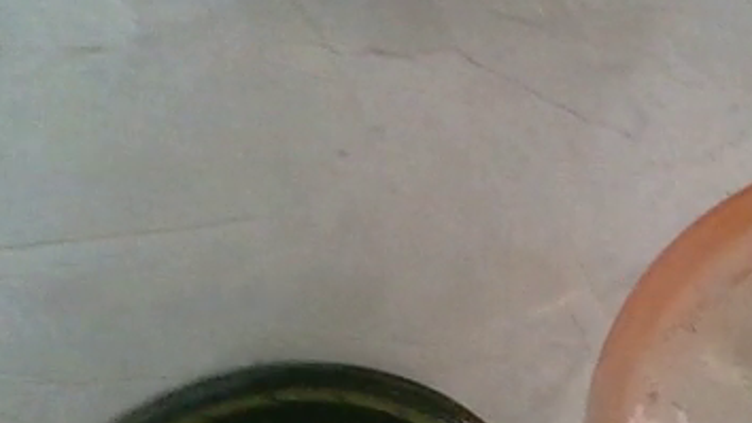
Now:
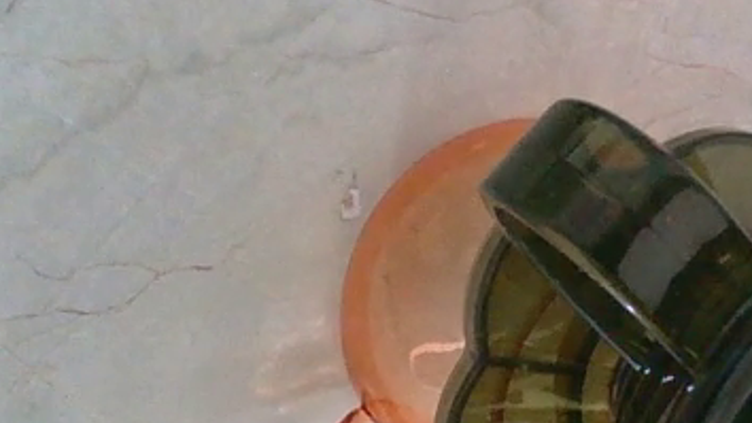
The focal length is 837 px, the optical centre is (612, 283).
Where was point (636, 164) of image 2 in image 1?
moved
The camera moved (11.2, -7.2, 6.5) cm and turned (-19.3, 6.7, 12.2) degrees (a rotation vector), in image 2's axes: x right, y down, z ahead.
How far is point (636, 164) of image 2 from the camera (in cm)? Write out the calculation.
Same point in image 1: it moved, so can't triangulate
Estimated depth: about 8.6 cm
